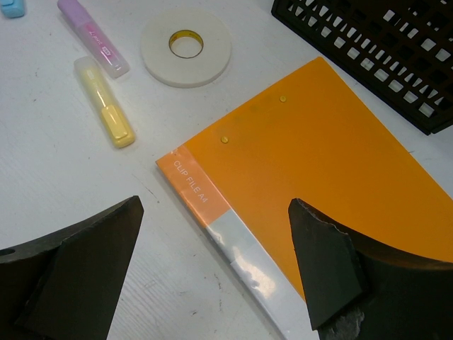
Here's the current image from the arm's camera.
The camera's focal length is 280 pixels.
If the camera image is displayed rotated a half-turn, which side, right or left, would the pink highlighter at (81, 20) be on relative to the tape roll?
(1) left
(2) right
2

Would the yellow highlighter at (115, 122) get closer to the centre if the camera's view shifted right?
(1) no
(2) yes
1

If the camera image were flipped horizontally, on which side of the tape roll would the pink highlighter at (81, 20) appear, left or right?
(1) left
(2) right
2

